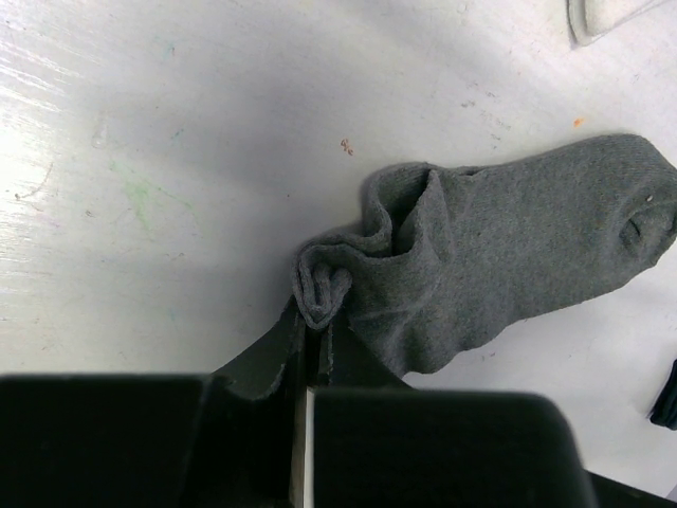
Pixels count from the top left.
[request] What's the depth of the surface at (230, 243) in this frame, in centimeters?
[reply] About 13.2 centimetres
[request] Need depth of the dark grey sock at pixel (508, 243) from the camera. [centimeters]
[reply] About 17.8 centimetres
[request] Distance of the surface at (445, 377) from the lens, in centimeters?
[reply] About 21.0 centimetres
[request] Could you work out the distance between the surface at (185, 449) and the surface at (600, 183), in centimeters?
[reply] About 20.4 centimetres
